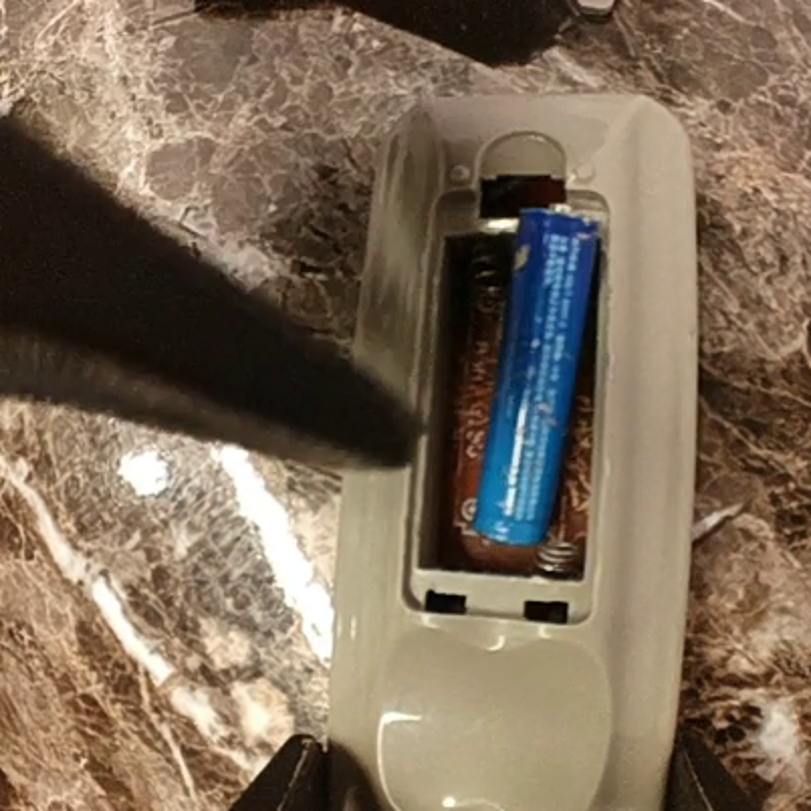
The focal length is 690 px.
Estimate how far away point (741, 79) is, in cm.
11.5
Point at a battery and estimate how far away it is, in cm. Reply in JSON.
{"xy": [557, 247], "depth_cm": 8.8}
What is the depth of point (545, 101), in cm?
9.5
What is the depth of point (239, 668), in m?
0.11
